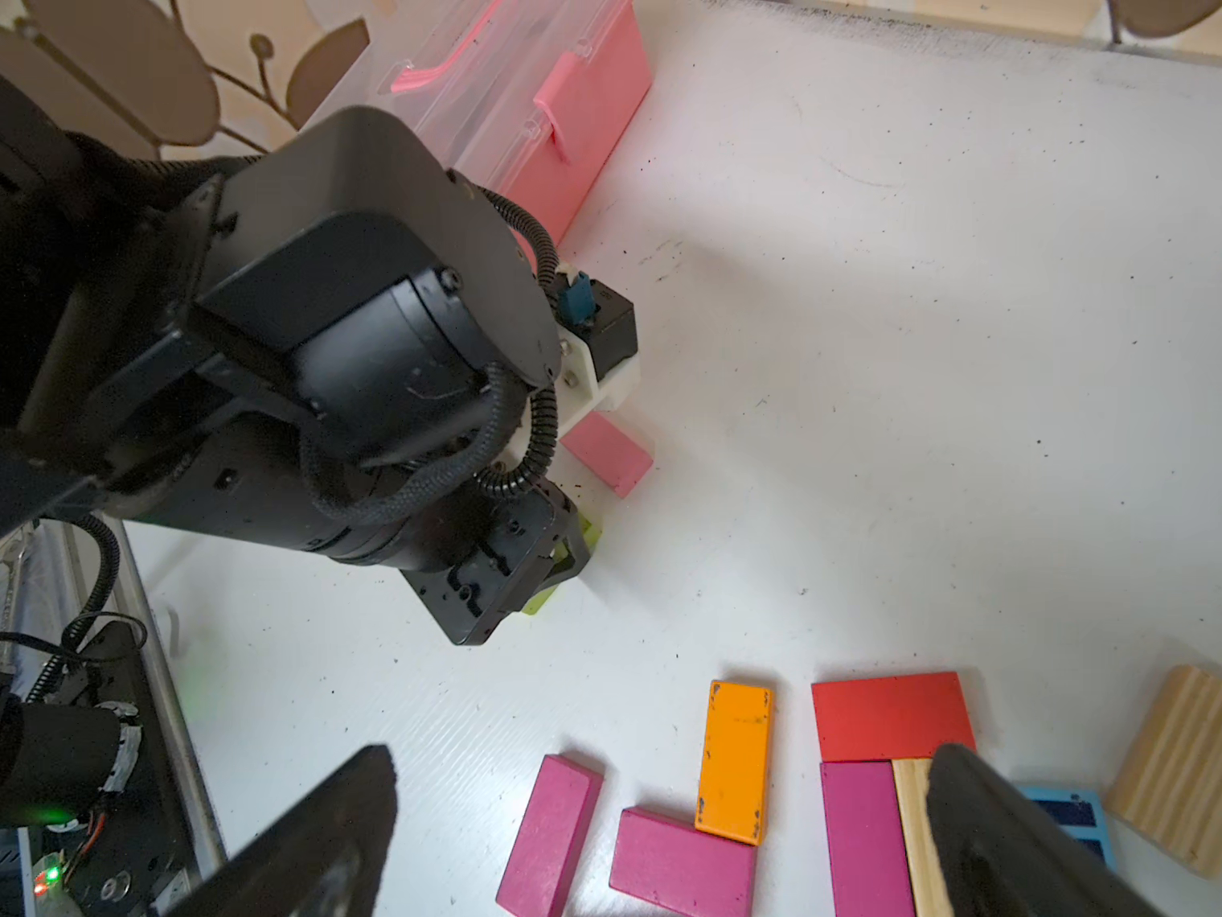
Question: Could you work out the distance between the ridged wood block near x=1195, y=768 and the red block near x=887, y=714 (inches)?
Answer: 4.0 inches

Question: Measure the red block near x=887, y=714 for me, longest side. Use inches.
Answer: 2.3 inches

